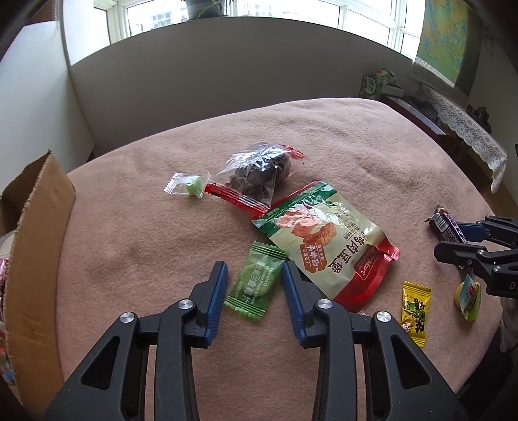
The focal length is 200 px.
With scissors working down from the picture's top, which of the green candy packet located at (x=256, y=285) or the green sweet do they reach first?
the green sweet
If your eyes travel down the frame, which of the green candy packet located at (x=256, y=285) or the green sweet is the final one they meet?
the green candy packet
